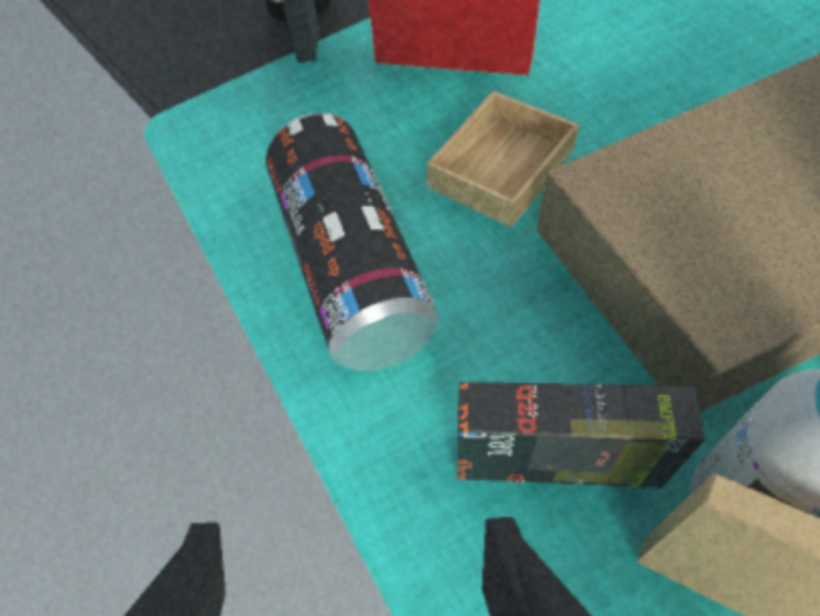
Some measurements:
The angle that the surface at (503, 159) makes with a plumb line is 90°.
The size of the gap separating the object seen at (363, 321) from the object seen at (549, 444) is 0.042 meters.
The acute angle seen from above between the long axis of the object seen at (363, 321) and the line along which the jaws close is 74°.
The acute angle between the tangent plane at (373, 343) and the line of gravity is 0°.
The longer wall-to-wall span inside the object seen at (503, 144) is 0.062 meters.
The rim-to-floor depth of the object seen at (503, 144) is 0.016 meters.
